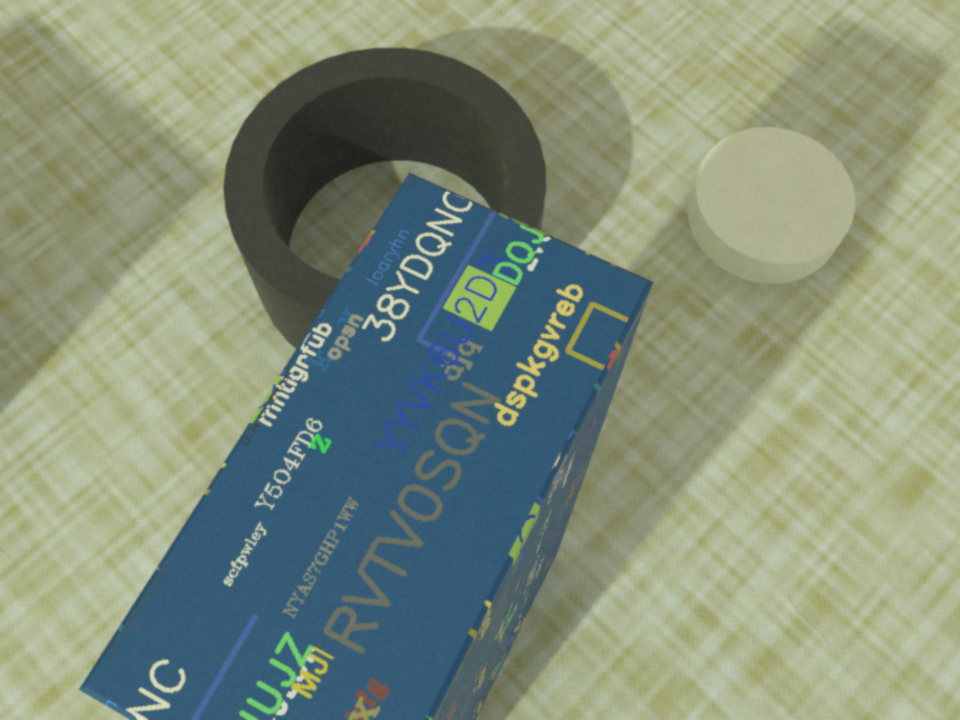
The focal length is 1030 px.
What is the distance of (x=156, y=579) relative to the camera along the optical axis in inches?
5.22

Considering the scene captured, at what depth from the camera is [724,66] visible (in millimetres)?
395

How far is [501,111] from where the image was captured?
32.9 cm

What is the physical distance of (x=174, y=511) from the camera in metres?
0.326

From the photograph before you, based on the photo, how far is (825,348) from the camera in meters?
0.350

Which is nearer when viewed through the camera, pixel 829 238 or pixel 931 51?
pixel 829 238

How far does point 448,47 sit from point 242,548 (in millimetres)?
302

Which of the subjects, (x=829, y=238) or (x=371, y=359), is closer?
(x=371, y=359)

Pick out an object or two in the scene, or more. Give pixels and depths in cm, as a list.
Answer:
- cap (770, 205): 35.4 cm

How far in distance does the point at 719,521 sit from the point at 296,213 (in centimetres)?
17.9

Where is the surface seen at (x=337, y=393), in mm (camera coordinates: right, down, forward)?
(-20, 5, 143)

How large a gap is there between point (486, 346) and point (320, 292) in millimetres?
166

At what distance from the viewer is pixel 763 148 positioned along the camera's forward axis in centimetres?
36.3

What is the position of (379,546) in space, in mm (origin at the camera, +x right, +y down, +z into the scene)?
(-13, 24, 134)

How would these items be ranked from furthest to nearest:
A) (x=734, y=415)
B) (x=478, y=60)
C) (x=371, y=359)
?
(x=478, y=60), (x=734, y=415), (x=371, y=359)

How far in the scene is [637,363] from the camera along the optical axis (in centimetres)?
34.7

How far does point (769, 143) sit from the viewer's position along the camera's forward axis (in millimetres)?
364

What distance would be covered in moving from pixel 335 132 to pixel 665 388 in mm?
142
